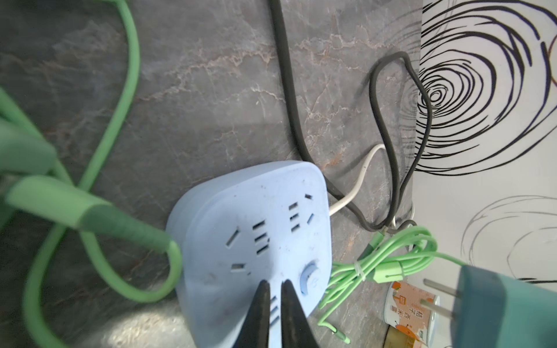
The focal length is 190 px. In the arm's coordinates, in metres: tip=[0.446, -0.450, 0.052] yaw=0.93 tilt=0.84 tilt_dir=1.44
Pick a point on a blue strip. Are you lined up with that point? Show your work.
Blue strip: pixel (256, 235)
Spot straight below the gripper: (267, 280)
Offset right in the image ≈ -0.007 m
Offset up in the image ≈ 0.024 m
Image right, in the arm's axes = (cos(yaw), sin(yaw)) = (cos(0.93), sin(0.93)) = (0.598, 0.802)
Image up, in the arm's axes = (-sin(yaw), cos(yaw)) = (-0.802, 0.598)
Move = offset right × image right + offset up × image up = -0.007 × (0.598, 0.802) + 0.024 × (-0.802, 0.598) = (-0.023, 0.009) m
Goal = tip + move = (0.446, -0.450) + (-0.023, 0.009) = (0.423, -0.441) m
Distance to move = √((-0.023)² + 0.009²) = 0.025 m
Lined up (within 0.02 m)? 0.025 ≥ 0.02, so no
